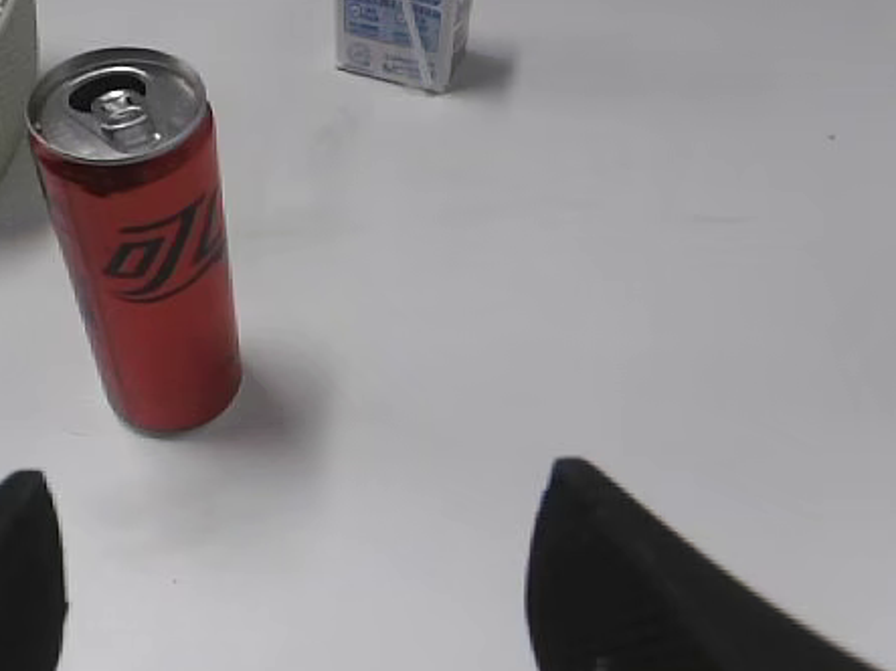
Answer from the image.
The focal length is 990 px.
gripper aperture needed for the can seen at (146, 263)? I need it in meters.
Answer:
It's about 0.052m across.
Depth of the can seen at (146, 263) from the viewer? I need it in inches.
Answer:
About 12.3in.
